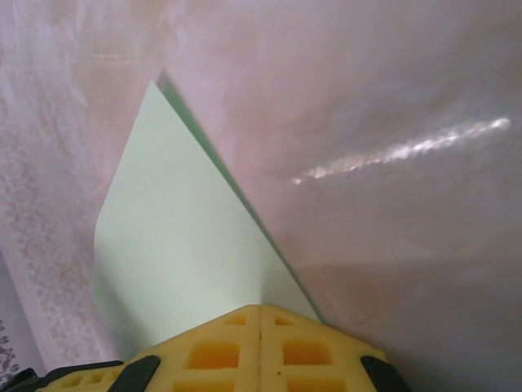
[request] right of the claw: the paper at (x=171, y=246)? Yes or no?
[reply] No
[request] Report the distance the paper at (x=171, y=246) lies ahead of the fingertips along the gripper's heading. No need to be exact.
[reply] 3 centimetres in the pointing direction.
